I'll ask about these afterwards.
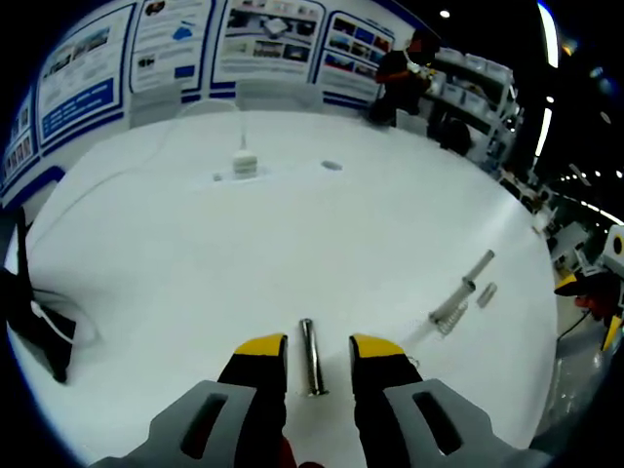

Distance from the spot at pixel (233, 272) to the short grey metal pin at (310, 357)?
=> About 9.8 cm.
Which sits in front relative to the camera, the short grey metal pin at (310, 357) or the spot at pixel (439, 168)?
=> The short grey metal pin at (310, 357).
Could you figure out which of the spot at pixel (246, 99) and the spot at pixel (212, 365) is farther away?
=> The spot at pixel (246, 99).
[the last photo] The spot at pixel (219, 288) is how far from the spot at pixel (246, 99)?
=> About 83.9 cm.
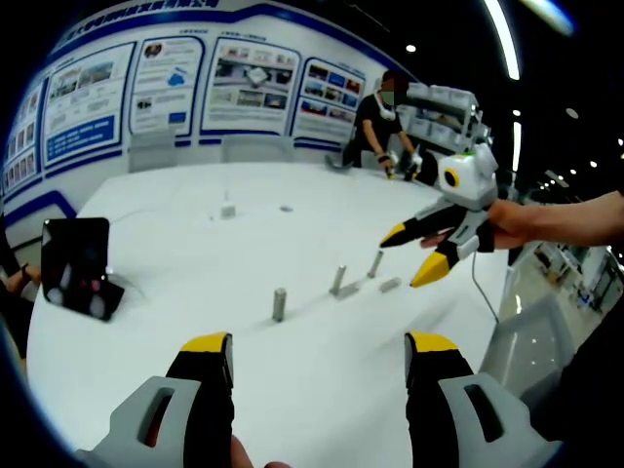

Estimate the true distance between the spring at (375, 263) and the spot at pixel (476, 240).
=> About 21.1 cm.
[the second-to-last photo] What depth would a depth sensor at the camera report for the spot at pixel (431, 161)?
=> About 67.7 cm.
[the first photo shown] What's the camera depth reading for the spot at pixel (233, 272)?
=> About 17.2 cm.
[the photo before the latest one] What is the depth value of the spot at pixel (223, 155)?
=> About 34.1 cm.
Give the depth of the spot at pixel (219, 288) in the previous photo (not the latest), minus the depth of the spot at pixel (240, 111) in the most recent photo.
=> -152.7 cm.
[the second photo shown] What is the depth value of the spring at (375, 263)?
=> About 37.2 cm.
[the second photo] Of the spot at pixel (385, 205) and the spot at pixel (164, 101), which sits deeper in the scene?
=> The spot at pixel (164, 101).
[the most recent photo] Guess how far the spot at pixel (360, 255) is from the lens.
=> About 44.7 cm.
